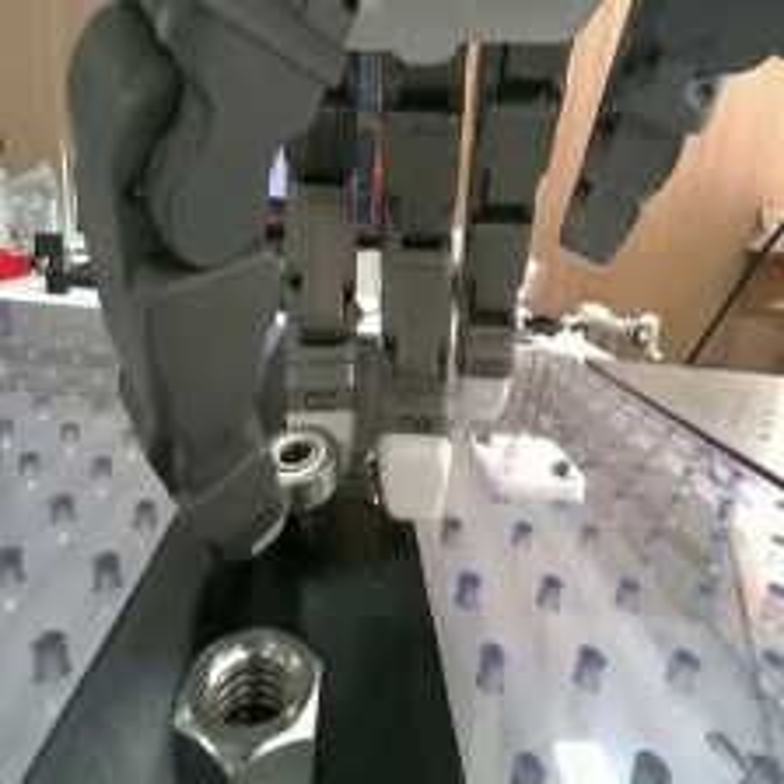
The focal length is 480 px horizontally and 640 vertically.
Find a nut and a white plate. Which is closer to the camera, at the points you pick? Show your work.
Nut: pixel (250, 698), depth ≈ 7.2 cm
White plate: pixel (530, 470), depth ≈ 18.6 cm
Comparison: 7.2 < 18.6
Closer to the camera: nut
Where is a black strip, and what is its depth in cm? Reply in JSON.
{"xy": [376, 656], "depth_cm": 9.9}
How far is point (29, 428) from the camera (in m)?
0.188
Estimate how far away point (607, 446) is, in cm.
24.1
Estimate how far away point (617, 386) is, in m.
0.341
